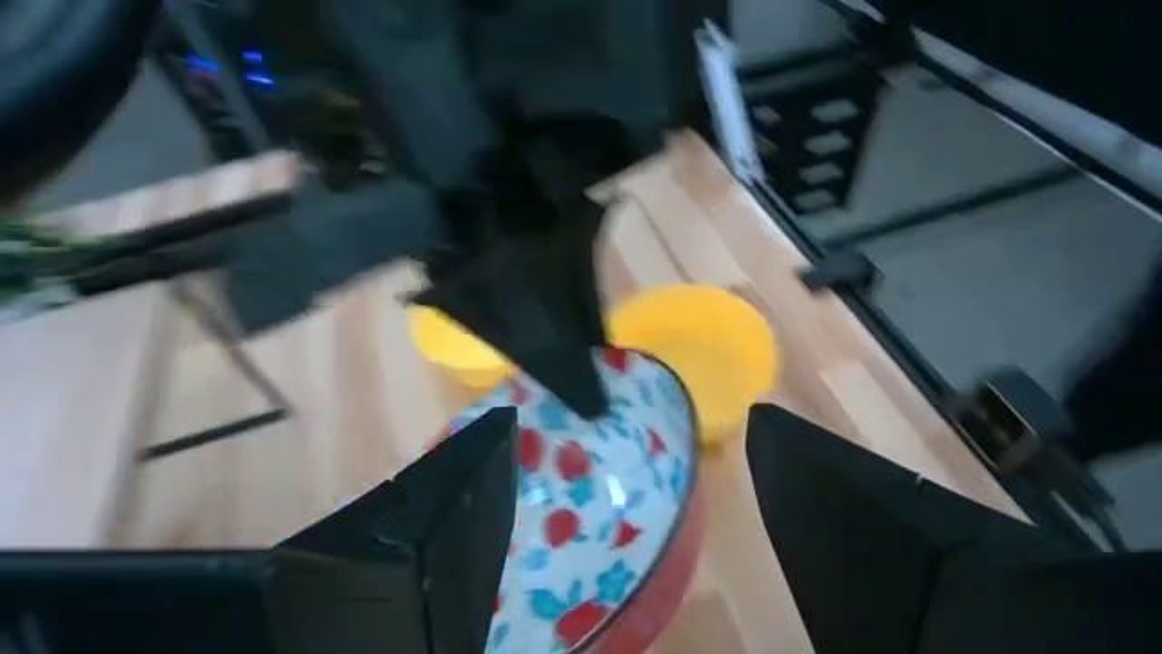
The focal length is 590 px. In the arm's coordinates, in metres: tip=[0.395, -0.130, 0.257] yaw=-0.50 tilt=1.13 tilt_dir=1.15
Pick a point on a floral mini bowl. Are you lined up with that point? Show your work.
Floral mini bowl: at (607, 533)
Going straight down, the gripper lands at: (666, 573)
Offset right in the picture ≈ -0.021 m
Offset up in the picture ≈ 0.030 m
Picture right, in the arm's axes = (cos(yaw), sin(yaw)) = (cos(-0.50), sin(-0.50)) = (0.878, -0.479)
Picture up, in the arm's axes = (-sin(yaw), cos(yaw)) = (0.479, 0.878)
Move = offset right · picture right + offset up · picture up = -0.021 · (0.878, -0.479) + 0.030 · (0.479, 0.878) = (-0.004, 0.036) m
Goal = tip + move = (0.395, -0.130) + (-0.004, 0.036) = (0.391, -0.094) m
Length of the move = √((-0.004)² + 0.036²) = 0.036 m
Lined up (within 0.02 m)? 0.036 ≥ 0.02, so no
